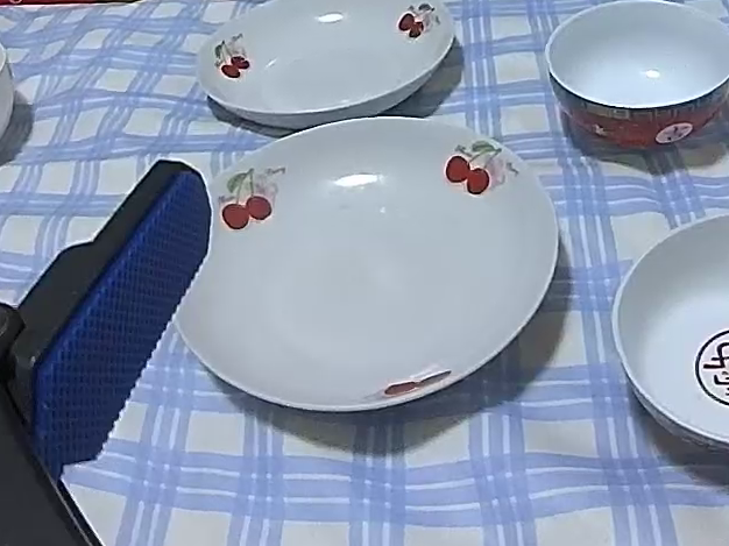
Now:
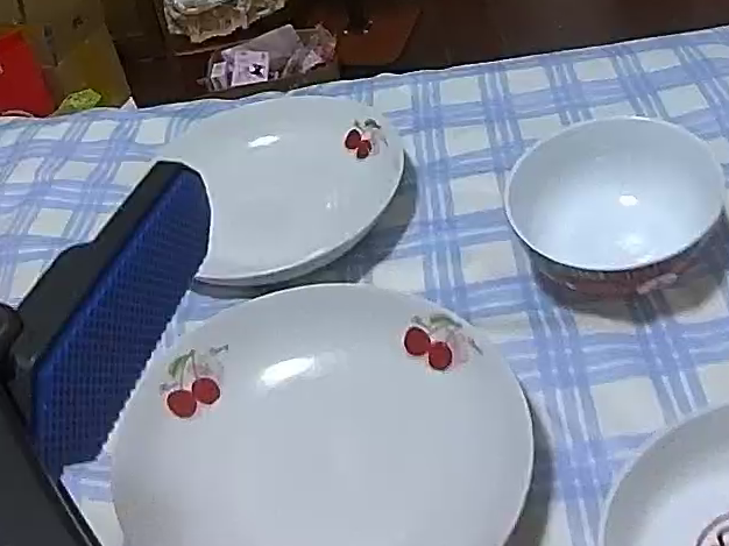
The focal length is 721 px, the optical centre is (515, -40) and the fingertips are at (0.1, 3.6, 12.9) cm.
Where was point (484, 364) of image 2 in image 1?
[519, 184]
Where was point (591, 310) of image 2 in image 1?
[613, 159]
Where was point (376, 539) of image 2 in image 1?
[403, 334]
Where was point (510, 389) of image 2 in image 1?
[541, 206]
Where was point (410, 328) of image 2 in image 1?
[452, 157]
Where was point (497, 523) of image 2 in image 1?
[518, 314]
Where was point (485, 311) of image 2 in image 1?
[519, 154]
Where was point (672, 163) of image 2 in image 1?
[692, 40]
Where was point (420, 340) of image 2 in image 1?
[461, 167]
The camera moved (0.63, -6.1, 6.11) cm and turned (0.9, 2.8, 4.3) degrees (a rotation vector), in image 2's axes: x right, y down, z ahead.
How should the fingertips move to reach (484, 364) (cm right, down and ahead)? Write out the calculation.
Same point in image 1: (519, 184)
Lens distortion: too large to triangulate
Depth by eye ~ 28.1 cm
Right of the camera ~ -1.4 cm
Down from the camera ~ 17.8 cm
Offset = (right, down, depth) - fingertips = (-1.4, 17.8, 28.1) - (0.1, 3.6, 12.9) = (-1.5, 14.2, 15.2) cm
Would the fingertips close on that exact spot? no
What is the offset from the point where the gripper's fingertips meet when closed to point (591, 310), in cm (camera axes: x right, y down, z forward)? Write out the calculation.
Same point in image 1: (613, 159)
Lens distortion: too large to triangulate
Depth by eye ~ 32.7 cm
Right of the camera ~ 3.7 cm
Down from the camera ~ 17.4 cm
Offset = (right, down, depth) - fingertips = (3.7, 17.4, 32.7) - (0.1, 3.6, 12.9) = (3.6, 13.8, 19.8) cm
Would the fingertips close on that exact spot? no
